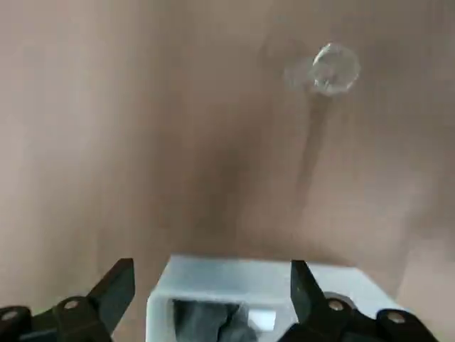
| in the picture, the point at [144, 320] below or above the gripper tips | below |
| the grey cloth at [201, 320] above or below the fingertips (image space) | below |
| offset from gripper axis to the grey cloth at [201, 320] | left: 0.03 m, down: 0.19 m |
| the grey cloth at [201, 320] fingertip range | 0.29 m |
